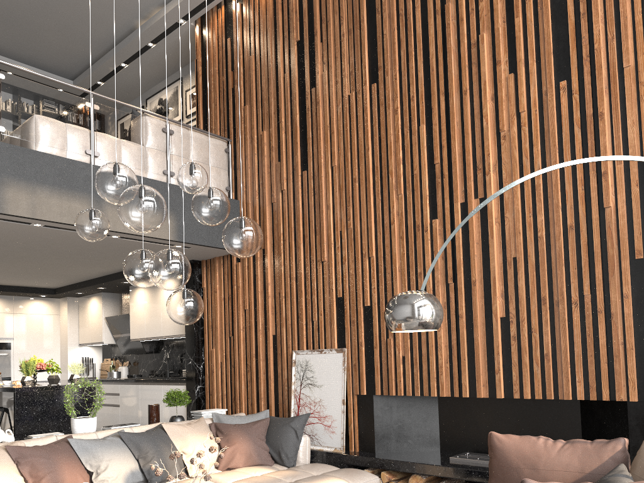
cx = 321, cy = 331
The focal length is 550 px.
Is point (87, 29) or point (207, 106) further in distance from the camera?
point (87, 29)

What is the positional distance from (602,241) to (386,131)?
222cm

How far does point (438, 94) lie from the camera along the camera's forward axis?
4.74 meters

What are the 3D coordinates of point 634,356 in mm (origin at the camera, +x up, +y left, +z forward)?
(-169, -2102, 3699)

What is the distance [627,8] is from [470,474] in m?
3.49

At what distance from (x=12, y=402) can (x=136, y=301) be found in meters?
2.17

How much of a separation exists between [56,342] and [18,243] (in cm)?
419

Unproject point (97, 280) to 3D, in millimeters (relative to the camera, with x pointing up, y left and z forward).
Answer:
(742, 3265, 8017)

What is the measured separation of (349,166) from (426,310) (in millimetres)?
2944

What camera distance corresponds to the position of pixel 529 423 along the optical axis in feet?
15.2

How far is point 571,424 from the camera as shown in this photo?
440 cm

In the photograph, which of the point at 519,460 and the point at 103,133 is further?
the point at 103,133

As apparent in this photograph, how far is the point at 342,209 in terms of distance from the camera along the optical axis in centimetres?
542

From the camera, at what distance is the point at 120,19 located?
24.1 feet

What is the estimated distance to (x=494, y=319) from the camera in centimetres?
433

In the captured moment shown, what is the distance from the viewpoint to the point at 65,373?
933 cm

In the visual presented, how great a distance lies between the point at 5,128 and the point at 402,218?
350cm

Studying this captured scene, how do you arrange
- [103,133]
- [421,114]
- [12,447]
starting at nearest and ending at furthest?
1. [12,447]
2. [421,114]
3. [103,133]

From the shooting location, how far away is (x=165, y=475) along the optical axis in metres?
4.51

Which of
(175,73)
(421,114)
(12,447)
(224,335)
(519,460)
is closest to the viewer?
(519,460)

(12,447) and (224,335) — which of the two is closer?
(12,447)

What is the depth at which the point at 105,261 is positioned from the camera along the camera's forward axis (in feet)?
22.3

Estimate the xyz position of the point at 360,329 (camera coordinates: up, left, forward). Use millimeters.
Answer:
(12, -368, 5233)
